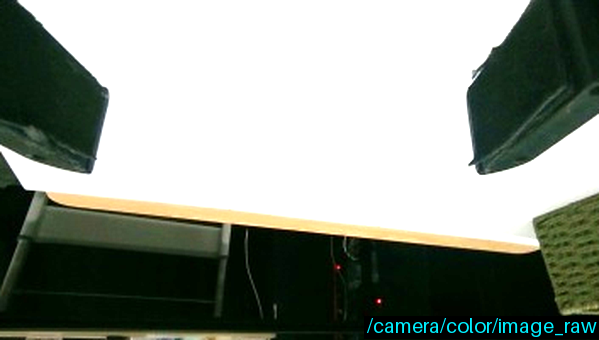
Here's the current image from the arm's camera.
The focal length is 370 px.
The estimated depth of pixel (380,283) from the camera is 1726 millimeters.
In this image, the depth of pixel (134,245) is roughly 1604 millimeters.
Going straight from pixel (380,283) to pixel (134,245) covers 1114 millimeters.
